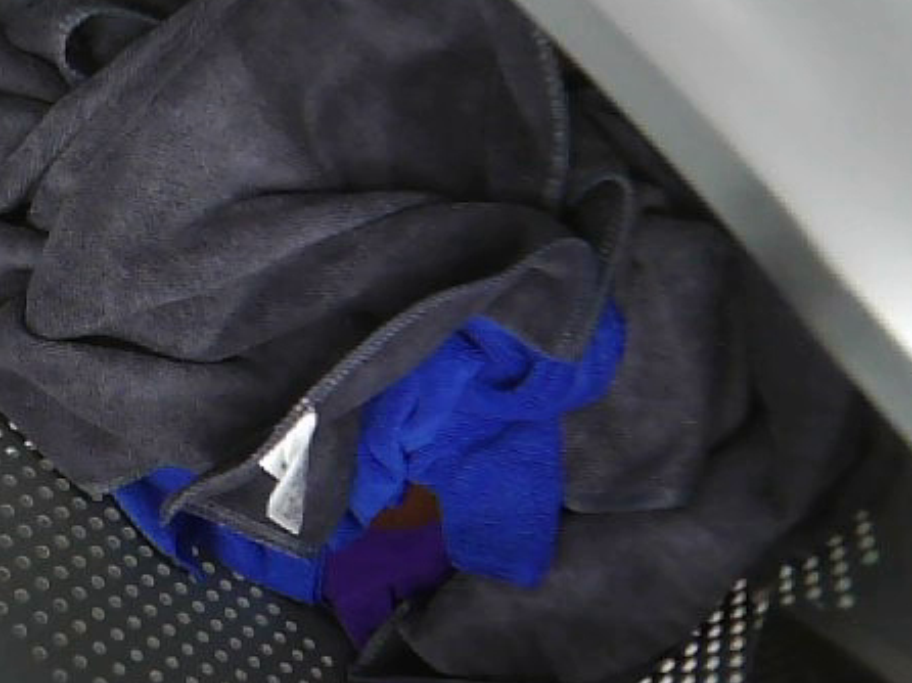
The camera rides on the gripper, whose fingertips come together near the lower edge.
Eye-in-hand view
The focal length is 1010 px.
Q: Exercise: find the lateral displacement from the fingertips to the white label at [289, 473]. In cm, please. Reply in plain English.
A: The left-right offset of the white label at [289, 473] with respect to the end effector is 1.6cm to the left.
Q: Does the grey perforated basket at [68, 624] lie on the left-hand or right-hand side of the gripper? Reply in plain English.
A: The side of the gripper that the grey perforated basket at [68, 624] is on is the left.
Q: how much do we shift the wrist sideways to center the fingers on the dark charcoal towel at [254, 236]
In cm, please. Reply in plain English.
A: Compared with the fingertips, the dark charcoal towel at [254, 236] sits off to the side by 2.7cm to the left.
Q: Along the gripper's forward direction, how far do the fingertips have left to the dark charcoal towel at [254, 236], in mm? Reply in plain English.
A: In the gripper's forward direction, the gap from the tips to the dark charcoal towel at [254, 236] measures 215mm.
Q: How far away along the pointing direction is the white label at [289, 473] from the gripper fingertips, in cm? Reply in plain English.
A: For the fingertips to be even with the white label at [289, 473], the arm must advance 18.1cm.
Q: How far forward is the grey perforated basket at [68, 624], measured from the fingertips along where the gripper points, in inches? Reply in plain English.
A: The remaining forward travel before the fingers are even with the grey perforated basket at [68, 624] is 8.2in.
